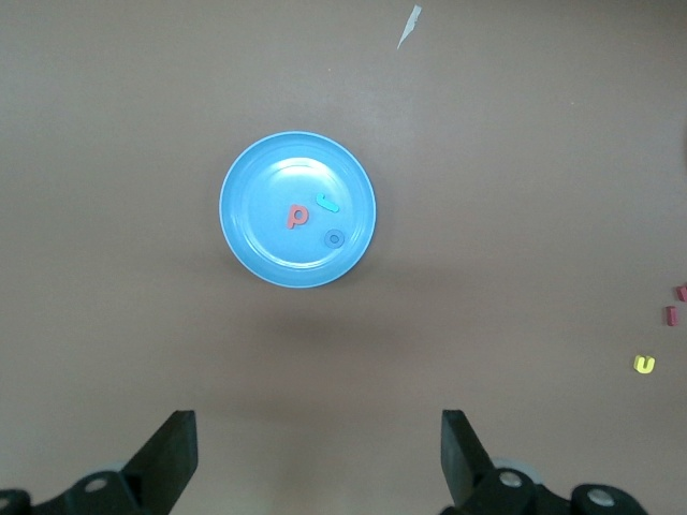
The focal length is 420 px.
Question: Range to point (307, 96)? I need it in mm. Just the number.
Answer: 523

Question: Need depth of point (147, 287) from the camera. I need it in mm. Just the number.
Answer: 568

Question: the camera and point (111, 211) more than 300 millimeters apart?
Answer: Yes.

Question: Please tell me the depth of point (48, 379) as seen from the camera. I need it in mm. Just the number.
Answer: 592

Question: How far away does point (498, 241) sit from the point where this was shot? I need it in mm. Just the number.
Answer: 558

Question: In three-dimensional space, how far apart are point (147, 287) and point (48, 379)? I need it in mm. Just the number.
Answer: 206

Question: Quick one: depth of point (436, 87)? I need it in mm. Just the number.
Answer: 522

Question: Range to point (133, 303)? I need it in mm. Just the number.
Answer: 572

